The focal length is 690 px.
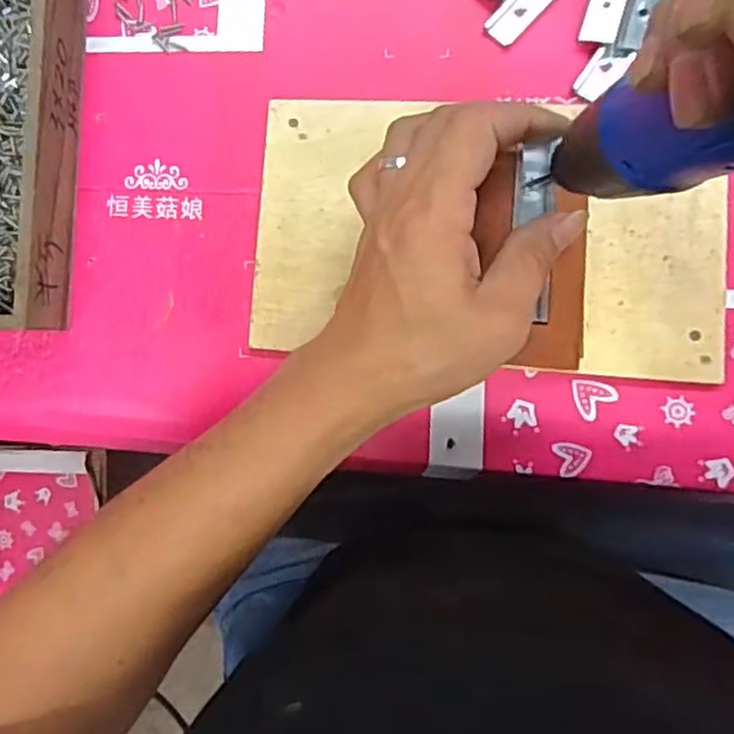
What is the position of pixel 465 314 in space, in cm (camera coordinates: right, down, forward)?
(3.5, -2.2, 27.7)

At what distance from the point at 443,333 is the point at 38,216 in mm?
219

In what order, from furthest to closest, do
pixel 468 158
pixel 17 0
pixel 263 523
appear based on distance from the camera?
pixel 17 0 → pixel 263 523 → pixel 468 158

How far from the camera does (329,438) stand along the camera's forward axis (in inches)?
11.26

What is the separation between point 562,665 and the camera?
0.978ft

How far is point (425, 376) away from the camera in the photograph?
28.0 cm

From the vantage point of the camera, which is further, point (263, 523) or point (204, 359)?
point (204, 359)

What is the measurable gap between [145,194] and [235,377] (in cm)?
12.2

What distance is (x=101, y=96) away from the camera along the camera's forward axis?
1.273 feet

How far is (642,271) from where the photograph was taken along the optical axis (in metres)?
0.396

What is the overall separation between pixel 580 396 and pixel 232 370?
0.621ft

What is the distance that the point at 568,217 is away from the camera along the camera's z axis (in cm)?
30.4

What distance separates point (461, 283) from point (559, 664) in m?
0.148

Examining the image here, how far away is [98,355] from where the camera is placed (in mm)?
389

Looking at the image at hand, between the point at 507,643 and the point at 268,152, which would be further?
the point at 268,152

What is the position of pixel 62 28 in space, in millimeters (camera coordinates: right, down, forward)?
(-171, -191, 345)

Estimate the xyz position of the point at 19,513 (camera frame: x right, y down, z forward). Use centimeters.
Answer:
(-34.2, 14.3, 65.2)

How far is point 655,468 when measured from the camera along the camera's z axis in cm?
40.7

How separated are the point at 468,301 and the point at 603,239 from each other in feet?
0.504

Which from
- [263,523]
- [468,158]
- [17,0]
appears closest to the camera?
[468,158]

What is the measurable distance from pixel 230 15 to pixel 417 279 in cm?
23.5

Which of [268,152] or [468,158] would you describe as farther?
[268,152]

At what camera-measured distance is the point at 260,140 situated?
389mm
